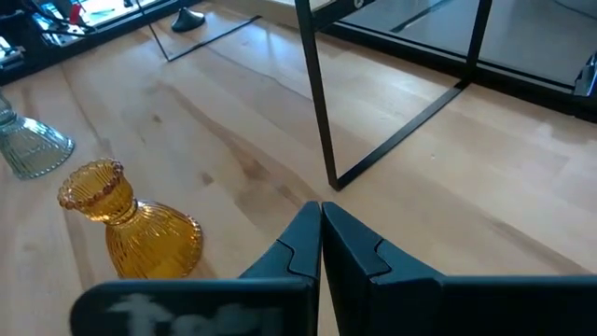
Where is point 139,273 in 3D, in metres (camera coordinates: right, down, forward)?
(-0.114, 0.076, 0.218)

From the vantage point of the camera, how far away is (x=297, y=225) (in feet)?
0.276

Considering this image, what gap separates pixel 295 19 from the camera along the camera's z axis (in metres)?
0.168

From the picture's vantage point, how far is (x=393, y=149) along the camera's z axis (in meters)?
0.282

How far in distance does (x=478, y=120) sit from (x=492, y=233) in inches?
4.93

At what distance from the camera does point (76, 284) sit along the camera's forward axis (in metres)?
0.241

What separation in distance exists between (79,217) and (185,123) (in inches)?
5.82

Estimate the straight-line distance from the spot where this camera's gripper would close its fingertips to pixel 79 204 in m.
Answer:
0.152

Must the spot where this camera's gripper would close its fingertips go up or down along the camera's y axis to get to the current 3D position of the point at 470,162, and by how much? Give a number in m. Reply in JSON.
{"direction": "up", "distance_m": 0.022}

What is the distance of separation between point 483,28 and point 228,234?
302 millimetres

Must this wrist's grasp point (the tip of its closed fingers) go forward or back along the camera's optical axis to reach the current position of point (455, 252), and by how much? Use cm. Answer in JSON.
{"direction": "forward", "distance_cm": 9.8}

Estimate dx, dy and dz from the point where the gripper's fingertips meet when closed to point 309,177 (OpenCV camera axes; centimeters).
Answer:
(0.0, -0.9, 16.7)

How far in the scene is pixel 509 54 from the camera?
0.327 meters

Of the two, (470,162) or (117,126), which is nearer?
(470,162)

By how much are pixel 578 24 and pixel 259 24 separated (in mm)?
446

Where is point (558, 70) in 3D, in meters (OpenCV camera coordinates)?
(0.258, -0.096, 0.297)

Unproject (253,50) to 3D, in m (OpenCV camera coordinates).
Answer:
(-0.069, -0.182, 0.473)

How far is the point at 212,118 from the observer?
0.368m

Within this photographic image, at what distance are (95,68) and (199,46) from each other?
0.635ft

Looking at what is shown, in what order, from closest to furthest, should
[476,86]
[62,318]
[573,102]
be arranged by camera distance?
[62,318] < [573,102] < [476,86]

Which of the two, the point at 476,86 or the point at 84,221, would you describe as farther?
the point at 476,86

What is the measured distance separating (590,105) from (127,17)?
30.95 inches

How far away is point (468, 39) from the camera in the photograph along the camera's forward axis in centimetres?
36.1

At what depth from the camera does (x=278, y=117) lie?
1.138 ft

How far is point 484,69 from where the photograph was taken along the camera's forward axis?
0.313m

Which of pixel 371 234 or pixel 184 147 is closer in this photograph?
pixel 371 234

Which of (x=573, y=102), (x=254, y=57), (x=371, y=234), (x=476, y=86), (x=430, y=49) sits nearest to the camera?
(x=371, y=234)
